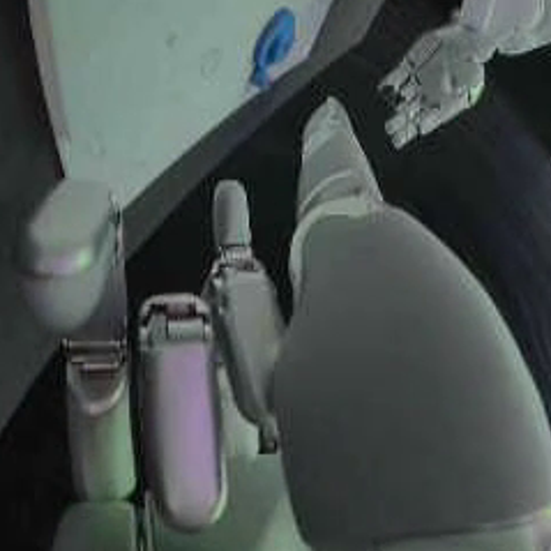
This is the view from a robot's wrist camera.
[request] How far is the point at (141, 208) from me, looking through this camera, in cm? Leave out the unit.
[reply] 32.2
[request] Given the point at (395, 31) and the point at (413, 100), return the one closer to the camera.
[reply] point at (413, 100)
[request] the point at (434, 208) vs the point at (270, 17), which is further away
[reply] point at (434, 208)
